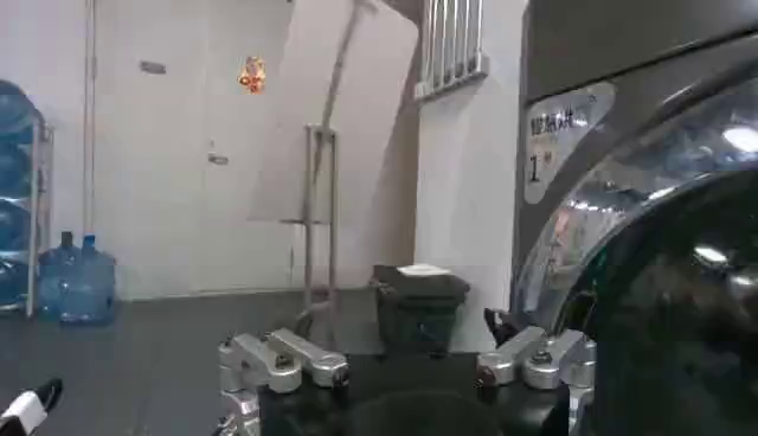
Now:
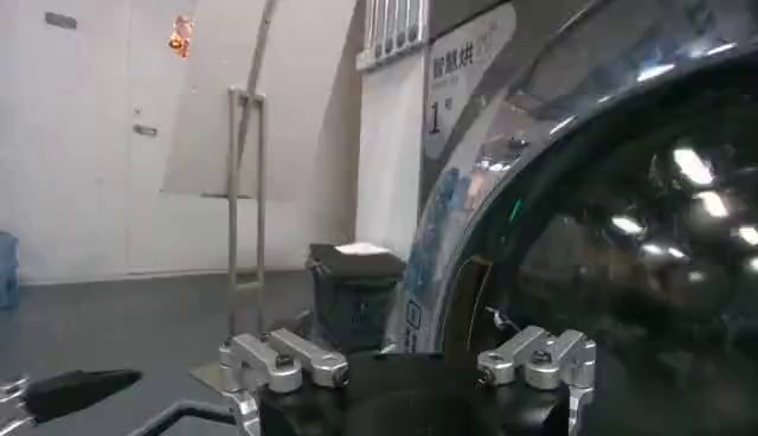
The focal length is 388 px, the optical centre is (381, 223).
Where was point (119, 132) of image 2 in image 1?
[197, 162]
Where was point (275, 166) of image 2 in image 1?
[344, 193]
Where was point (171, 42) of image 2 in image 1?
[241, 79]
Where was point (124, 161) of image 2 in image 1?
[200, 188]
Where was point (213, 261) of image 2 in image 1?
[278, 280]
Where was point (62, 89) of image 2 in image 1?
[151, 126]
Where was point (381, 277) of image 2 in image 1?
[444, 298]
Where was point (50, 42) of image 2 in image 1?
[144, 86]
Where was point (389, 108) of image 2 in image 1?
[448, 134]
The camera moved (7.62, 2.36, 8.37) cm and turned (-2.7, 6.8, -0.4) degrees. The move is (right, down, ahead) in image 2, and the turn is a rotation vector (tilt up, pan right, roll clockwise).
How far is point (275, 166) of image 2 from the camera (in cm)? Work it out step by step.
In image 1: (344, 193)
Lens distortion: small
With the camera's turn undone = (344, 193) rotated by (2.7, -6.8, 0.4) degrees = (297, 173)
Parallax in x = 297 − 275 = 22 px
Pixels from centre = 297 − 381 = -84 px
Depth = (focal length × move right − pixels from centre × move ahead) ÷ parallax = (388 × 7.62 − (-84) × 8.37) ÷ 22 = (2956.56 − (-703.08)) ÷ 22 = 3659.64 ÷ 22 = 166.3 cm
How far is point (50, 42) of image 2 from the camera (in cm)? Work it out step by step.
In image 1: (144, 86)
Lens distortion: small
With the camera's turn undone = (144, 86) rotated by (2.7, -6.8, 0.4) degrees = (71, 50)
Parallax in x = 71 − 50 = 21 px
Pixels from centre = 71 − 381 = -310 px
Depth = (focal length × move right − pixels from centre × move ahead) ÷ parallax = (388 × 7.62 − (-310) × 8.37) ÷ 21 = (2956.56 − (-2594.7)) ÷ 21 = 5551.26 ÷ 21 = 264.3 cm
